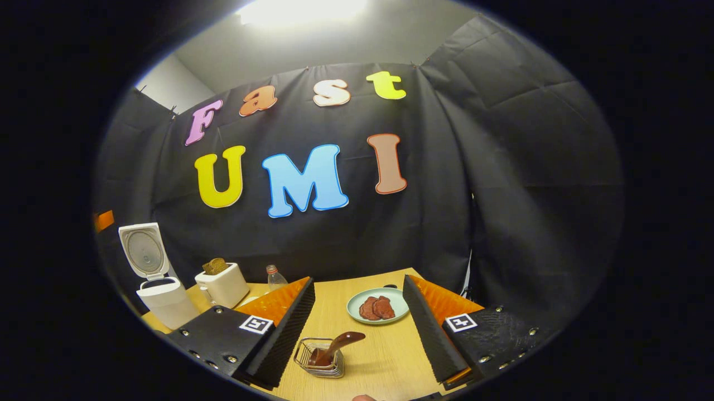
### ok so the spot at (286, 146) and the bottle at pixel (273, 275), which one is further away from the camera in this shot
spot at (286, 146)

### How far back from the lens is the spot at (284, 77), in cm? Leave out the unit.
70.6

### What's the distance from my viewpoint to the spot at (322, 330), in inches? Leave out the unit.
14.8

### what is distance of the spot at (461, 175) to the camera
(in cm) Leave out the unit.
67.9

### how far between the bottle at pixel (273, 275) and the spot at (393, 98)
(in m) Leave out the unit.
0.994

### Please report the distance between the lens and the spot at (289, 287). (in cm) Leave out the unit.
12.0

